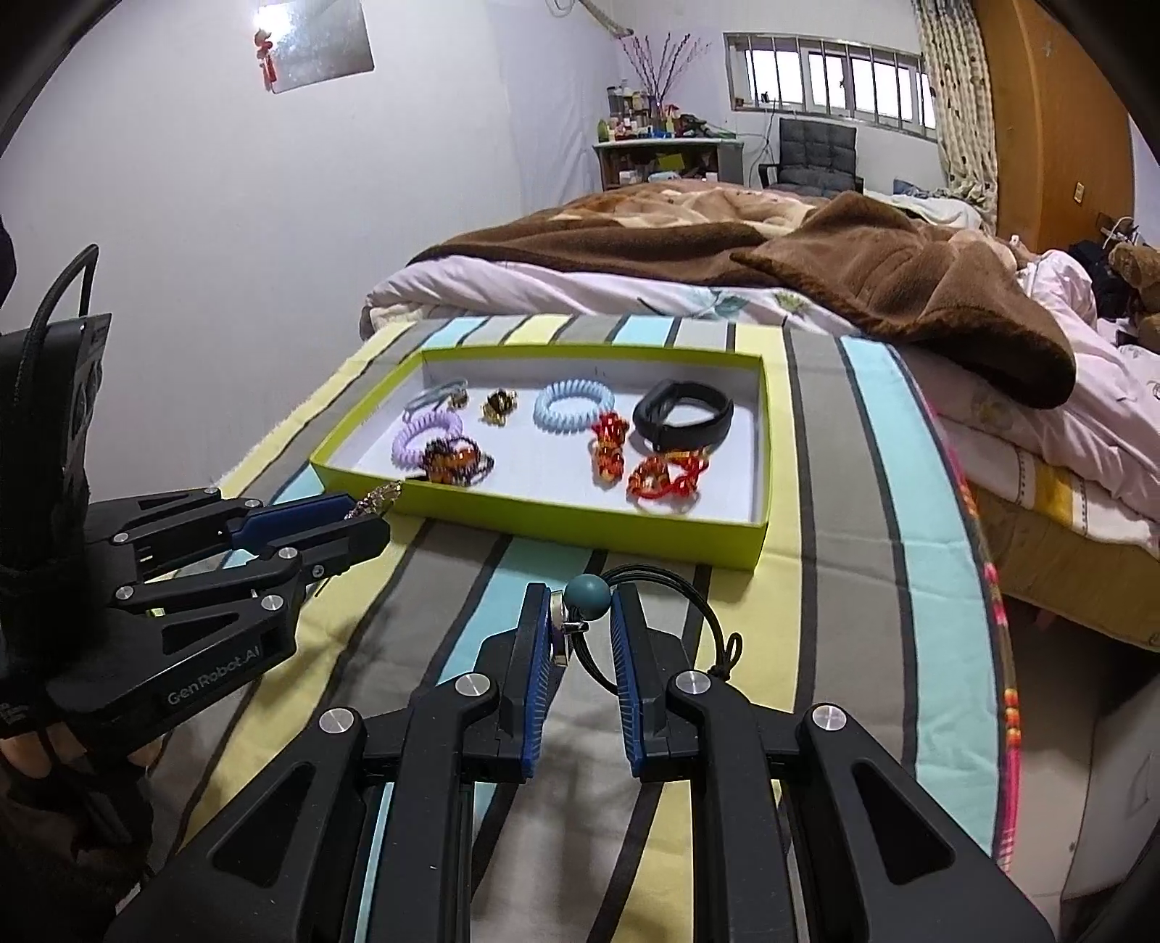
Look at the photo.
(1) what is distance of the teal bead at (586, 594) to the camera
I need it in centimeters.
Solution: That's 11.6 cm.
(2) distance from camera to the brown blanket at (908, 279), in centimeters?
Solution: Approximately 41.0 cm.
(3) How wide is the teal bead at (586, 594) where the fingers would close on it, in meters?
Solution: Just about 0.013 m.
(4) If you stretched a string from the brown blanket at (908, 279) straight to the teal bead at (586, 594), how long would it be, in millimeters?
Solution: It's about 595 mm.
